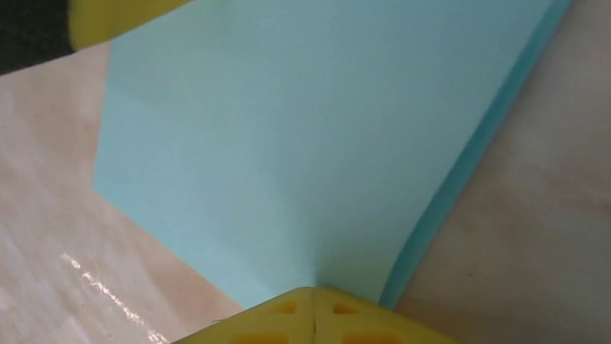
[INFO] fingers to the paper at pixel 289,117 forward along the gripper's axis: 13 mm
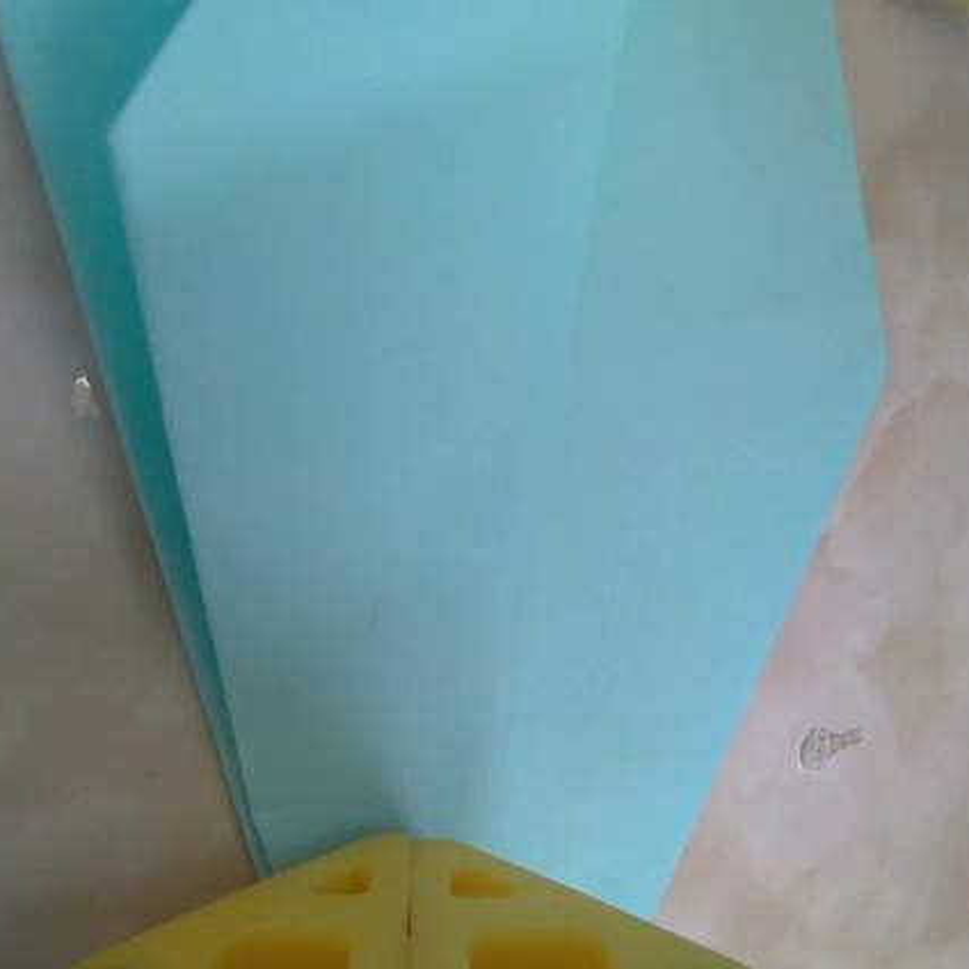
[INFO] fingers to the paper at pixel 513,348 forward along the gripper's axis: 27 mm
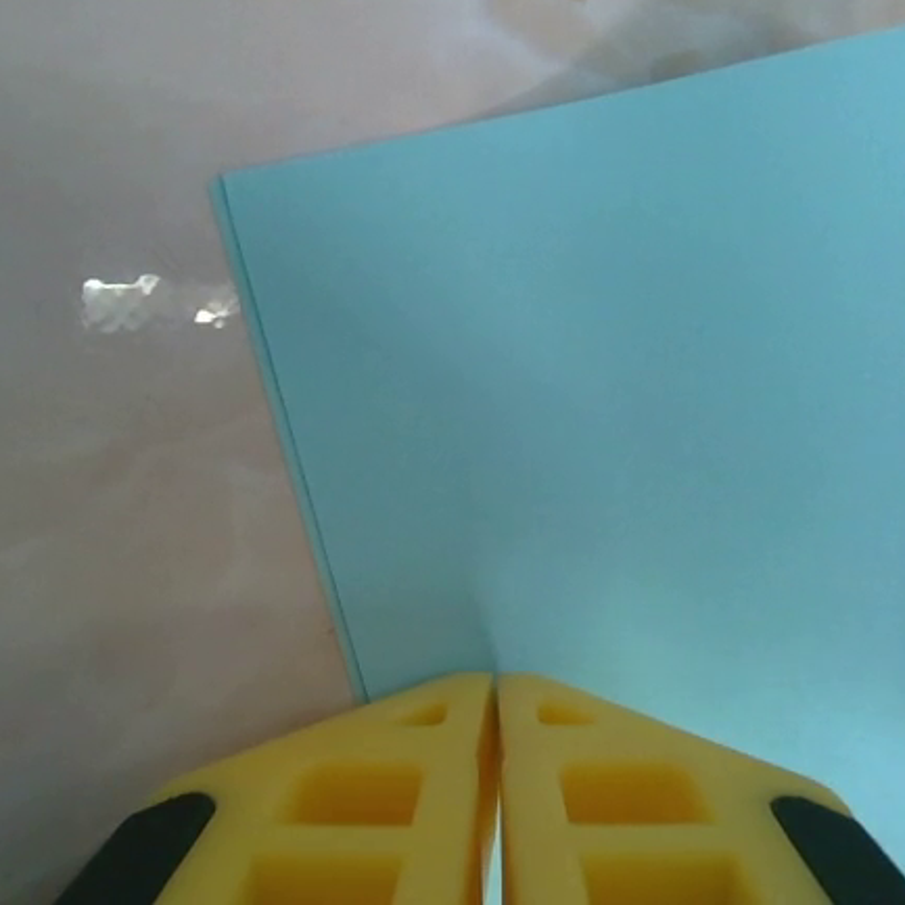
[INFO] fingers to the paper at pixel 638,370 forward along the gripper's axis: 16 mm
